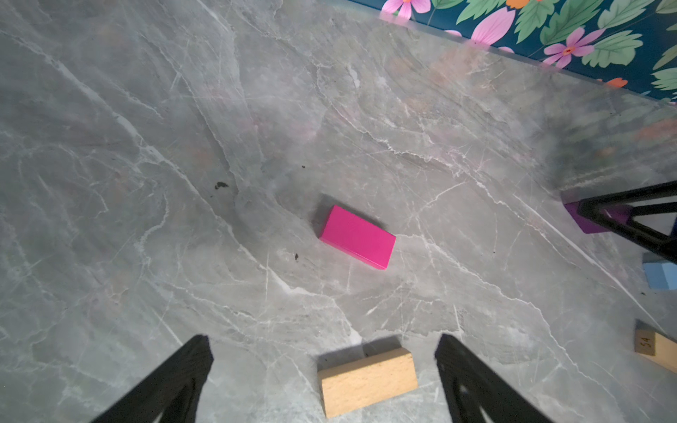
In the left-right direction, the tan block at pixel (367, 381) is displaced from the claw by 3 centimetres to the right.
In the left-right direction, the magenta block at pixel (357, 237) is displaced from the claw by 2 centimetres to the right.
As shown by the wrist cam, the gripper reaches the tan block at pixel (367, 381) in aim by moving down.
